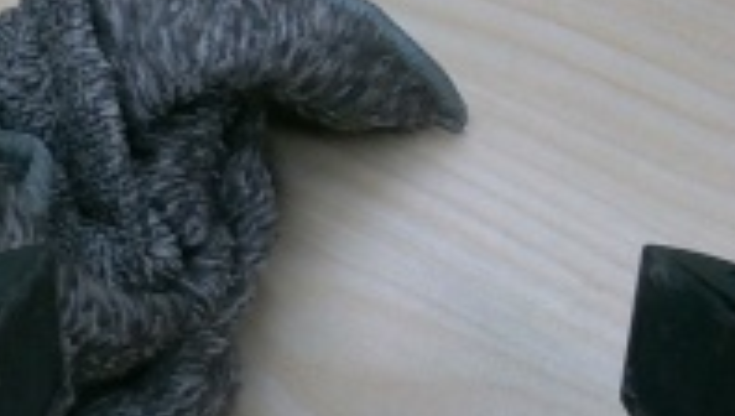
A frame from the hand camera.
which of pixel (373, 391) and pixel (621, 113) does the camera see from farther away
1. pixel (373, 391) 2. pixel (621, 113)
2
What's the distance to pixel (76, 280) from the camera position?
1. 13.6 cm 2. 8.8 cm
1
Which of these is closer to the viewer: pixel (220, 68) or pixel (306, 295)?
1. pixel (220, 68) 2. pixel (306, 295)
1
What's the as-the-crow-flies distance from pixel (105, 9) to pixel (373, 391)?
1. 6.6 cm 2. 10.2 cm
2
How far away from the viewer does pixel (358, 94) sit?
1. 4.5 cm 2. 18.8 cm 3. 38.3 cm 4. 9.2 cm
2
Need depth of pixel (105, 9) from the camera.
1. 10.0 cm 2. 27.3 cm 3. 16.5 cm
3
Estimate how far pixel (621, 113) lies from pixel (358, 94) in the physical scene.
1. 10.7 cm 2. 7.6 cm 3. 15.2 cm 4. 5.4 cm
2
